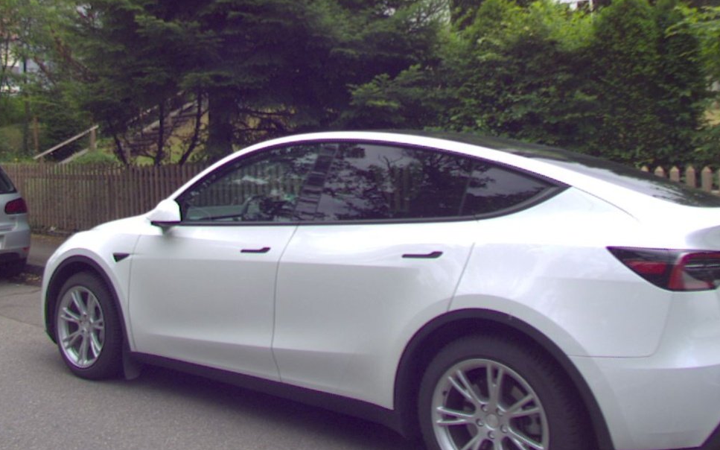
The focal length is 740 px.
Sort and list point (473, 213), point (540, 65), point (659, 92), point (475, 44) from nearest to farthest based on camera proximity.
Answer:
point (473, 213), point (659, 92), point (540, 65), point (475, 44)

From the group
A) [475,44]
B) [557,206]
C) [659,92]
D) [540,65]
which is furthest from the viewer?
[475,44]

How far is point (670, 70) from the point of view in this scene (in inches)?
305

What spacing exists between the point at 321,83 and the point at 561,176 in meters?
6.44

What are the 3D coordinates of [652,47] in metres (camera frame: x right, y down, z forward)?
(2.88, -1.72, 7.56)

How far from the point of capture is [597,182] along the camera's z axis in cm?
331

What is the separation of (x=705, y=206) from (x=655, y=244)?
36 centimetres

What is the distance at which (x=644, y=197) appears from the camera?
3213mm

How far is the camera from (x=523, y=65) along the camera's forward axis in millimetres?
8493

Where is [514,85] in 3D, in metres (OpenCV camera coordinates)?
(1.75, -1.56, 8.62)

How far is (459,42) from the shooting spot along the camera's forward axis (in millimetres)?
9212

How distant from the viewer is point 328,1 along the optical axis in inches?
365

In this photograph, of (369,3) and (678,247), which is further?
(369,3)

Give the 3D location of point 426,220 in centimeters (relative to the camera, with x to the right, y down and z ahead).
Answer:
(30, -2, 355)

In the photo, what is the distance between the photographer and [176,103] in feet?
37.7

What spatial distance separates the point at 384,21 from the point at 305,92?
1.36m

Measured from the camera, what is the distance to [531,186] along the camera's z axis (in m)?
3.29

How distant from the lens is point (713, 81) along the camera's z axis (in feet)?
24.9

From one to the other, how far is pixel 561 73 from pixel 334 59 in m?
2.56

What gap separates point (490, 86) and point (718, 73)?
7.47 ft

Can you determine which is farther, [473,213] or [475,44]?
[475,44]

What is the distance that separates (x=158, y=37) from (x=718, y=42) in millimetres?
5864
